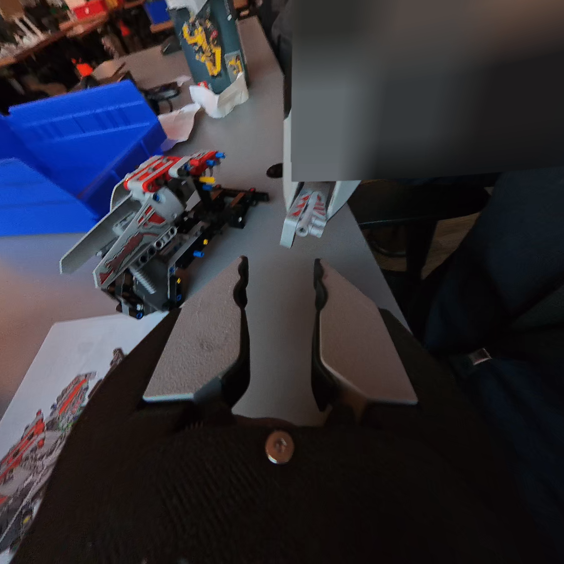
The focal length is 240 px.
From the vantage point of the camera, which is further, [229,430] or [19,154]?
[19,154]

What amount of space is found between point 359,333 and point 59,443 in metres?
0.222

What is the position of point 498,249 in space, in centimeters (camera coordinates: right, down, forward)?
(16.1, -2.4, 17.6)

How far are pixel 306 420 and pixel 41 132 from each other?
0.612 meters

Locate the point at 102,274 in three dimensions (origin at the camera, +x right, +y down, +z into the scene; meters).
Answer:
(-0.114, -0.005, 0.150)

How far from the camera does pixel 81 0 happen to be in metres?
3.331

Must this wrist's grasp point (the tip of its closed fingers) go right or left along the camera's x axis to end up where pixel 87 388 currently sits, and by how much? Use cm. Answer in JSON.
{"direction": "left", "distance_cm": 15.4}

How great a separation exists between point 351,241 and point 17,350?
1.092 ft

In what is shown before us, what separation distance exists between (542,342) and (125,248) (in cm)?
26.3

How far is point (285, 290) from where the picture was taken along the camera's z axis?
0.684 ft

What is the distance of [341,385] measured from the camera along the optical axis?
6.7 centimetres

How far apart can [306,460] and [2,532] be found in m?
0.214

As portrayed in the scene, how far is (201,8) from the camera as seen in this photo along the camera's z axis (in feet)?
1.469

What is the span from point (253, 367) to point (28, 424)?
0.176 meters

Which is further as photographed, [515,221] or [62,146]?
[62,146]

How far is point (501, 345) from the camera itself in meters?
0.161

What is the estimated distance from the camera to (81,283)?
0.261 meters

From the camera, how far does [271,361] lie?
17.5 centimetres

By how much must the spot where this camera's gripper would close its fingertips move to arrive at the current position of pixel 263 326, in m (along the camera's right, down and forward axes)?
(-0.015, 0.051, 0.040)

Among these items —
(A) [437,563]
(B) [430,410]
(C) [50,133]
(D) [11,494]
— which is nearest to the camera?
(A) [437,563]

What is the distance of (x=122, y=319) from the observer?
0.222 m

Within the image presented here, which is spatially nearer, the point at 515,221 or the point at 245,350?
the point at 245,350

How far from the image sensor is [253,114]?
1.477 feet

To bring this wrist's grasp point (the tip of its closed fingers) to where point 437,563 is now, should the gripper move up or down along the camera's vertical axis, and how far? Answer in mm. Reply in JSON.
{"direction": "down", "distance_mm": 59}

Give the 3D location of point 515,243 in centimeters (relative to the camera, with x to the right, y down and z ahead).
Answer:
(16.3, -2.7, 16.5)

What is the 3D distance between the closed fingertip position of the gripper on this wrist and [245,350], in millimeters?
86

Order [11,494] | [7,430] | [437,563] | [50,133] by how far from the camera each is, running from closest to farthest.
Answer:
[437,563] < [11,494] < [7,430] < [50,133]
